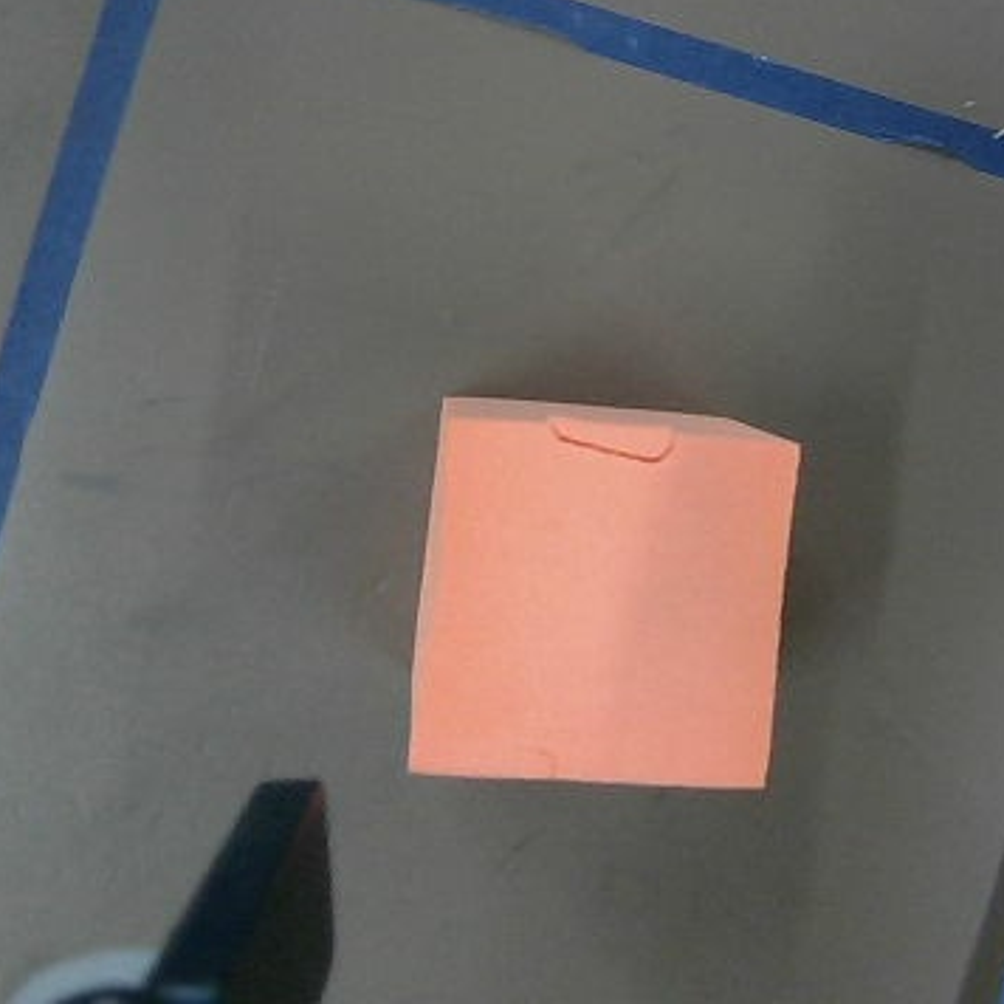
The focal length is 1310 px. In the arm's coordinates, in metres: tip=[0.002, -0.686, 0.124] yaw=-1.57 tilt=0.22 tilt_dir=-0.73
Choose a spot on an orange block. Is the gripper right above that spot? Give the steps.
Orange block: pixel (604, 540)
Going straight down, the gripper lands at: (636, 684)
Gap right in the picture ≈ -0.005 m
Gap up in the picture ≈ 0.025 m
Picture right, in the arm's axes = (cos(yaw), sin(yaw)) = (cos(-1.57), sin(-1.57)) = (0.001, -1.000)
Picture up, in the arm's axes = (-sin(yaw), cos(yaw)) = (1.000, 0.001)
Move = gap right × picture right + gap up × picture up = -0.005 × (0.001, -1.000) + 0.025 × (1.000, 0.001) = (0.025, 0.005) m
New position = tip + move = (0.002, -0.686) + (0.025, 0.005) = (0.027, -0.681) m
Length of the move = √(0.025² + 0.005²) = 0.025 m
Lined up (within 0.02 m)? 0.025 ≥ 0.02, so no
